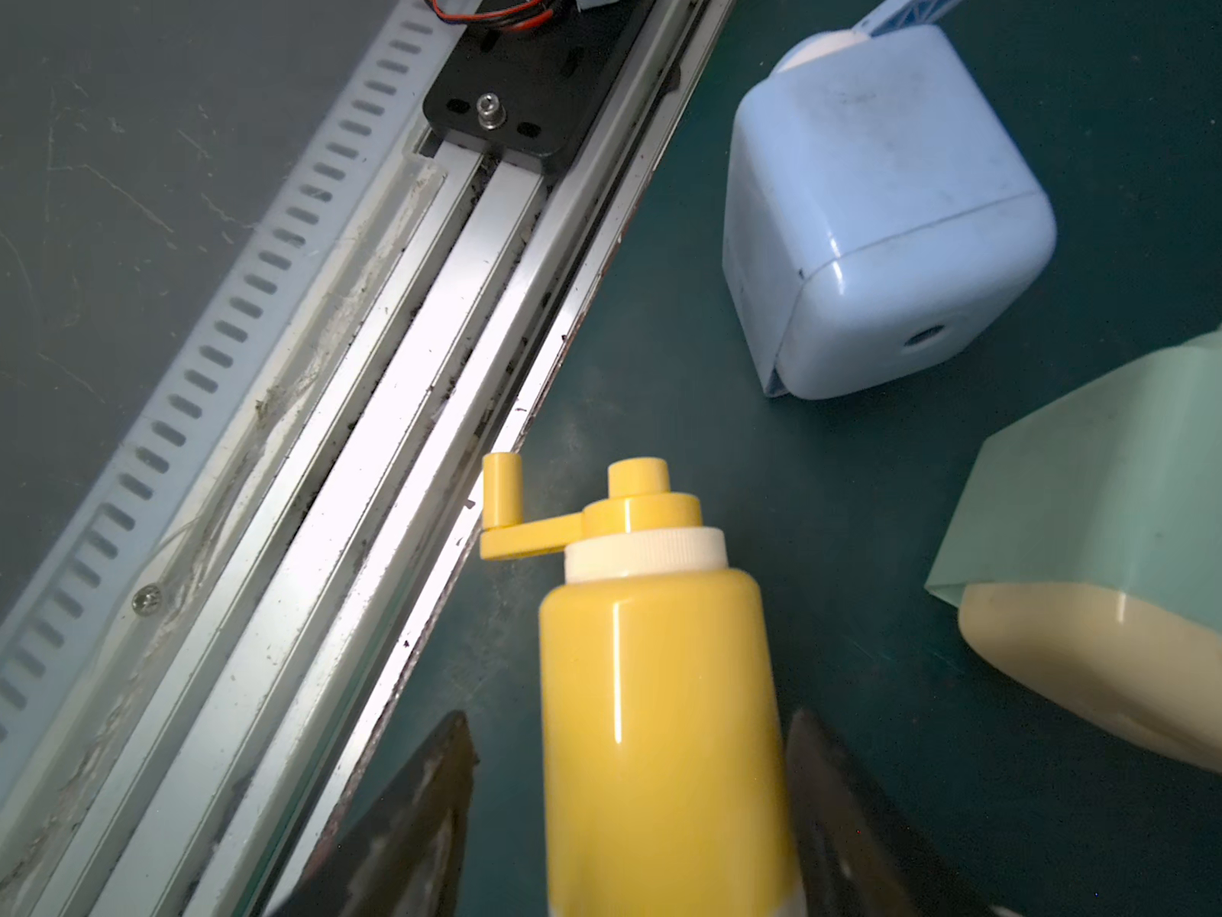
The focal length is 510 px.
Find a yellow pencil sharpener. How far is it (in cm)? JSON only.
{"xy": [661, 801], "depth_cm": 8.4}
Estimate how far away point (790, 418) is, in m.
0.18
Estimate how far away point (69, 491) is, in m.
0.20
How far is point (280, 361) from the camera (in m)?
0.20
